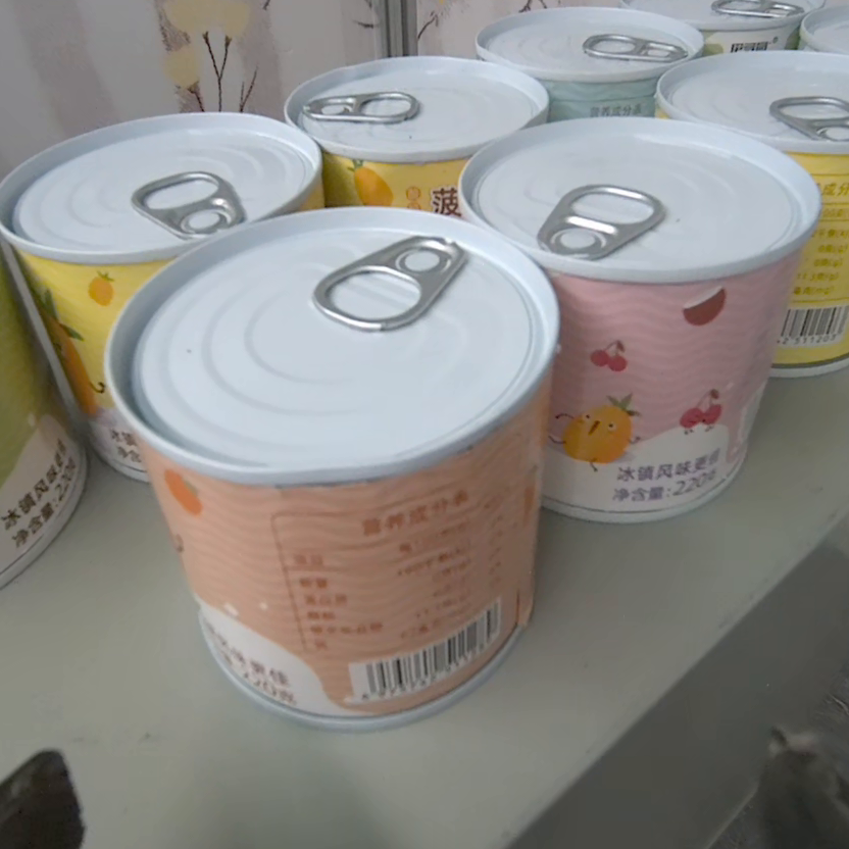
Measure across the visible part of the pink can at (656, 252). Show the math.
Physical span ≈ 9.1 cm
Edge pixels: (619, 117), (722, 491)
Apparent span = √((722 - 619)² + (491 - 117)²) = 388 px
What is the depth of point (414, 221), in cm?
14.4
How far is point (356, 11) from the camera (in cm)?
80.5
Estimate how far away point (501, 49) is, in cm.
23.8
